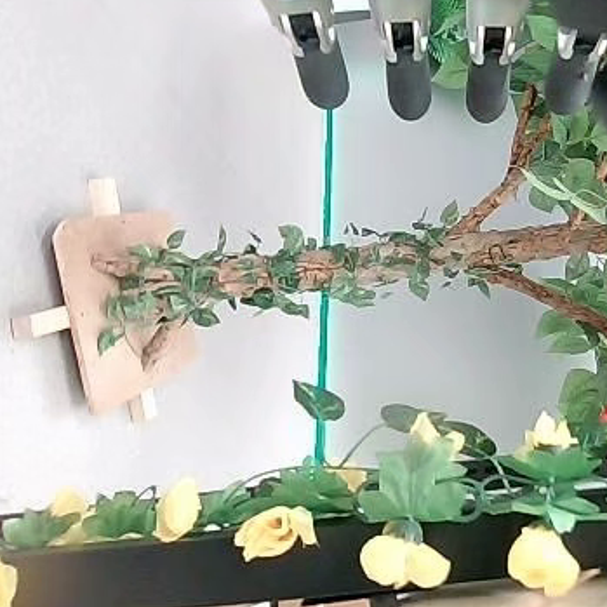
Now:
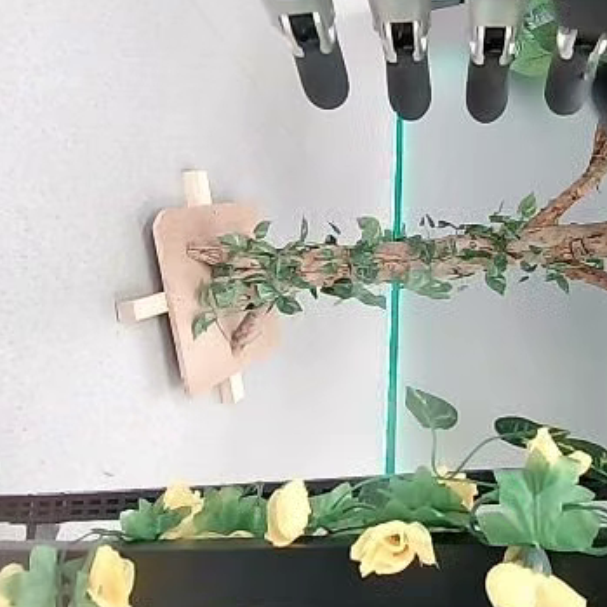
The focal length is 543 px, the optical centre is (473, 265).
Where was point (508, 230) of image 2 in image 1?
[431, 237]
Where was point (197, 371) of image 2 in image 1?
[103, 388]
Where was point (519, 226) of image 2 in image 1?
[441, 234]
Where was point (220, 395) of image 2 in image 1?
[129, 413]
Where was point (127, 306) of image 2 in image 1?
[24, 322]
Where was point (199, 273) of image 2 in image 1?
[105, 286]
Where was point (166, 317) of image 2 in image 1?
[67, 333]
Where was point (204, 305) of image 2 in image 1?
[111, 319]
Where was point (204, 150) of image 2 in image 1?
[112, 157]
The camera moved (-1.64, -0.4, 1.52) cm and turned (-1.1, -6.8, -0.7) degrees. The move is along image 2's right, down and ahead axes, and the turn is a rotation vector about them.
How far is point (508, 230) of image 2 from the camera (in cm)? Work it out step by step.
Match in image 1: (431, 237)
Lens distortion: small
Corrected for the turn = (431, 237) rotated by (1.1, 6.8, 0.7) degrees = (496, 226)
Disparity in x = 496 - 508 = -12 px
Pixels from centre = 496 - 473 = 23 px
Depth = (focal length · move right - pixels from centre · move ahead) / disparity = (543 · (-1.64) - 23 · 1.52) / (-12) = (-890.52 - 34.96) / (-12) = -925.48 / (-12) = 77.1 cm
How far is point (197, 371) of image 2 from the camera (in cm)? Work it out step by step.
Match in image 1: (103, 388)
Lens distortion: small
Corrected for the turn = (103, 388) rotated by (1.1, 6.8, 0.7) degrees = (191, 365)
Disparity in x = 191 - 197 = -6 px, too small to triangulate
Depth by eye ≈ 79.7 cm
